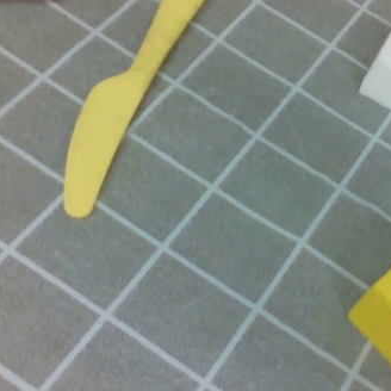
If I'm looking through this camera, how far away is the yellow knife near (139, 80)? approximately 35.1 centimetres
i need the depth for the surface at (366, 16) approximately 40.5 centimetres
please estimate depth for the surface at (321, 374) approximately 28.9 centimetres
